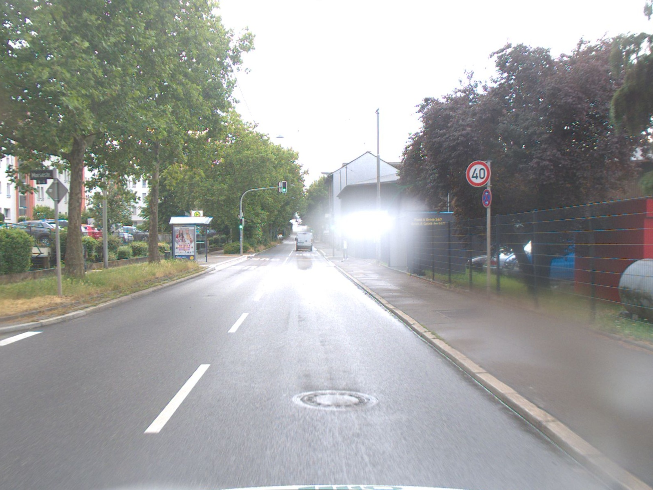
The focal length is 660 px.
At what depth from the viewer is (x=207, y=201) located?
65099 mm

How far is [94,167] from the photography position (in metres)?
22.6

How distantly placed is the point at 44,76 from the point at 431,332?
9292 mm

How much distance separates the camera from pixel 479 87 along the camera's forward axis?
1867cm

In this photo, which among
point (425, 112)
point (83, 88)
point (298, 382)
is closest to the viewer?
point (298, 382)

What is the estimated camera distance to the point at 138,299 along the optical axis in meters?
17.1

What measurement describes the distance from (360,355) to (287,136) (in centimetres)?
2956

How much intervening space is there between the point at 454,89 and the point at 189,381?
1546cm

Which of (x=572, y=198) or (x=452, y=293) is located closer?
(x=572, y=198)

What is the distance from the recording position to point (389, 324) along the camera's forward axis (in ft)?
40.7

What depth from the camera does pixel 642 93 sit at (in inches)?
359

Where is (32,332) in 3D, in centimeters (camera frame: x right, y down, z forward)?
(-497, 141, 1109)

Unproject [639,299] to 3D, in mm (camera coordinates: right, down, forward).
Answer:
(6434, 1068, 13662)

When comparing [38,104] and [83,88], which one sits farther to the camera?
[38,104]

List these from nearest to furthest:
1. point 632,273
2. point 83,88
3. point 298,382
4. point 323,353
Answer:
point 298,382 → point 323,353 → point 632,273 → point 83,88

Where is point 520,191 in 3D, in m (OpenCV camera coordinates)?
(5.55, -1.46, 18.96)

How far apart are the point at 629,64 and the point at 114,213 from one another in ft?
123

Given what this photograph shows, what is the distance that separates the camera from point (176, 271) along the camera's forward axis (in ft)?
86.8

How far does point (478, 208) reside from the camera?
740 inches

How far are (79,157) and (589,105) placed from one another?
13.5 metres

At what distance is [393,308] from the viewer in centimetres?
1492

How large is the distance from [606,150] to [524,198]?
3.74m

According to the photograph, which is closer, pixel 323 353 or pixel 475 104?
pixel 323 353
